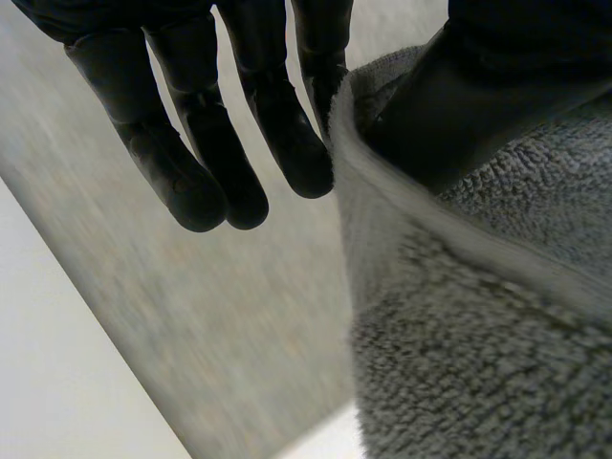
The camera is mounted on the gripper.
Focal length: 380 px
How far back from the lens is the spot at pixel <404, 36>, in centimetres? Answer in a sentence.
Seen from the camera, the spot at pixel <404, 36> lies at a depth of 73.6 cm.

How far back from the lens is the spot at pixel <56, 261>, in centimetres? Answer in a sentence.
Seen from the camera, the spot at pixel <56, 261> lies at a depth of 65.8 cm.

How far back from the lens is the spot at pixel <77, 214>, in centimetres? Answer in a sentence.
Seen from the camera, the spot at pixel <77, 214> lies at a depth of 66.9 cm.

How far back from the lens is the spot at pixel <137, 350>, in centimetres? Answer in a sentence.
Seen from the camera, the spot at pixel <137, 350> lies at a depth of 67.0 cm.

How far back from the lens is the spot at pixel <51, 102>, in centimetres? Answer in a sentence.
Seen from the camera, the spot at pixel <51, 102> lies at a depth of 66.2 cm.

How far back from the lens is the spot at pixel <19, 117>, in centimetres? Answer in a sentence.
Seen from the camera, the spot at pixel <19, 117> lies at a depth of 65.9 cm.

